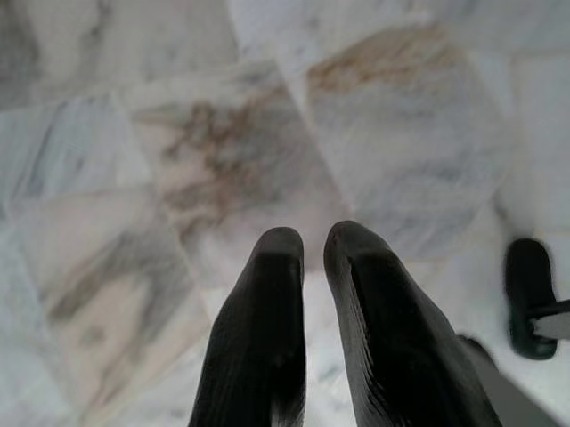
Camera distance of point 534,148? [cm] 64.1
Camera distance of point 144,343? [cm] 71.2
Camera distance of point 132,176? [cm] 77.0
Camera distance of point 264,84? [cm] 72.0
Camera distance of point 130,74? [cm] 82.2
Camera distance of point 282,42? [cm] 72.4
